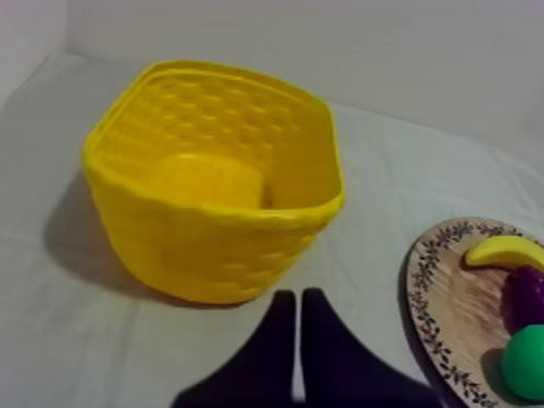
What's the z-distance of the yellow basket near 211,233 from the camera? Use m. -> Seen from the camera, the yellow basket near 211,233 lies at a depth of 0.264 m.
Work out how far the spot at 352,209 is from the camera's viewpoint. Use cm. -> The distance between the lens and the spot at 352,209 is 47.6 cm.
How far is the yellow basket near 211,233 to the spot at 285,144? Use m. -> The distance from the yellow basket near 211,233 to the spot at 285,144 is 0.219 m.
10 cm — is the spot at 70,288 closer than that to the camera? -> no
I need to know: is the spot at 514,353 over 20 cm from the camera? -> yes
